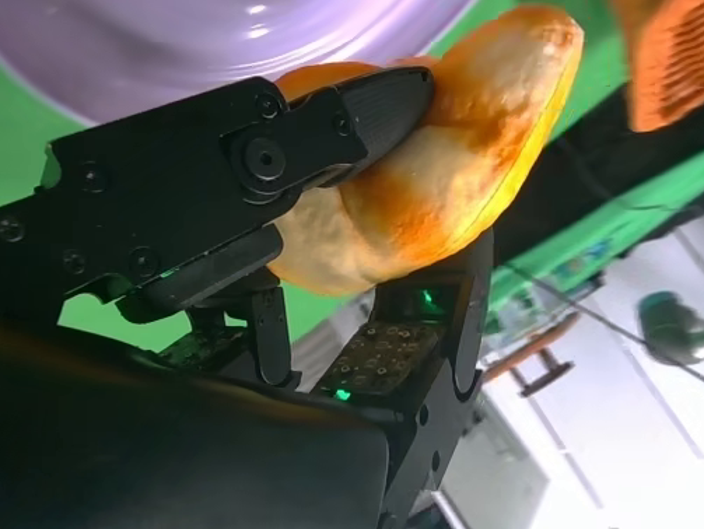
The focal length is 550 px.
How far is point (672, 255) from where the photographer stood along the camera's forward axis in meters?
1.689

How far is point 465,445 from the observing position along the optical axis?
4.216ft

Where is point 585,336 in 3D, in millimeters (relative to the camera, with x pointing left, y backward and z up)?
(-845, -1897, -261)

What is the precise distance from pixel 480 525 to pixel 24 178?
45.93 inches

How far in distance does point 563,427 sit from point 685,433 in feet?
1.334

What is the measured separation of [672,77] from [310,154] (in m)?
0.342

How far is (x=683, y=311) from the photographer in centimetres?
132.8

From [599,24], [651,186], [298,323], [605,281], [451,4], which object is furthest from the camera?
[605,281]

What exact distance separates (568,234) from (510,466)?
32.54 inches

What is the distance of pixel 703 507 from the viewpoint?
1.734 meters

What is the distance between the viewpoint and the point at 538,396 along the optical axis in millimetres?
1966

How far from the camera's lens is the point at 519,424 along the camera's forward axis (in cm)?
200.9

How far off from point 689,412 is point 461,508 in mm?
1108

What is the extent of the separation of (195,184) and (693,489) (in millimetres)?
2201

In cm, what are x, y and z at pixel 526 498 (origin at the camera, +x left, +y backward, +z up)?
(-45.5, -135.7, -61.1)

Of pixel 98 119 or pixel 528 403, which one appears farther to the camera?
pixel 528 403

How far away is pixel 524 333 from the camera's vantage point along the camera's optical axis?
0.875m

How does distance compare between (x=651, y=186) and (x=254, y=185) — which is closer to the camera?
(x=254, y=185)

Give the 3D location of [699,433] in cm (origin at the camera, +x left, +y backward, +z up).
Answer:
(-118.0, -172.9, -57.4)

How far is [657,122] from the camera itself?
0.340 m

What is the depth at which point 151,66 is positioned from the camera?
0.193 metres

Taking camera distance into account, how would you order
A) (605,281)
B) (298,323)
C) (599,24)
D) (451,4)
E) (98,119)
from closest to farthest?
(98,119), (451,4), (599,24), (298,323), (605,281)

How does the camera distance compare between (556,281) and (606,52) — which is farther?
(556,281)
